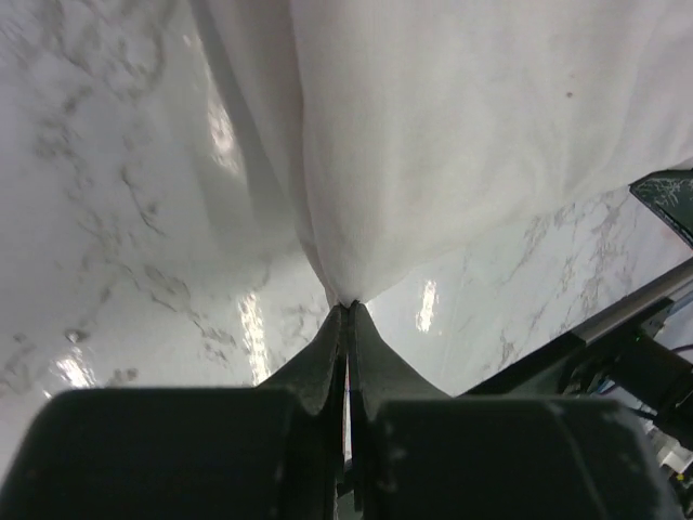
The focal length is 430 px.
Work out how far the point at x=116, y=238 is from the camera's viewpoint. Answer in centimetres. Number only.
12.4
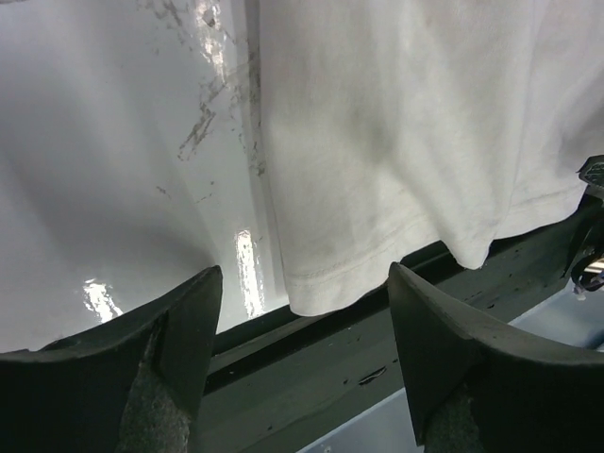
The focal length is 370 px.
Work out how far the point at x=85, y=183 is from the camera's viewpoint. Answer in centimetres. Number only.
11.0
